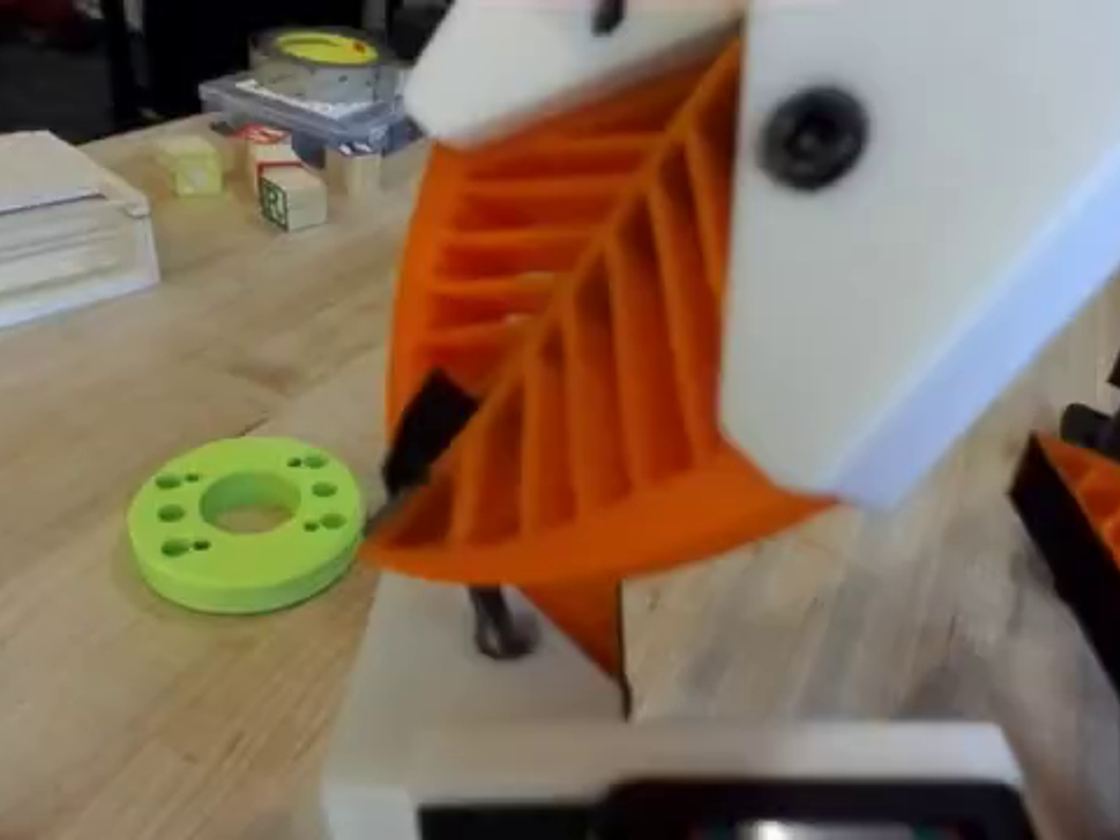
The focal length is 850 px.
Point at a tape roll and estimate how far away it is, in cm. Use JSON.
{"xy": [318, 61], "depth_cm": 66.2}
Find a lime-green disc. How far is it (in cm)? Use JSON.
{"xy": [246, 514], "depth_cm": 36.3}
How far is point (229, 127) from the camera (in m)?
0.667
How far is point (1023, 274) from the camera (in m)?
0.083
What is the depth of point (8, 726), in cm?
27.6
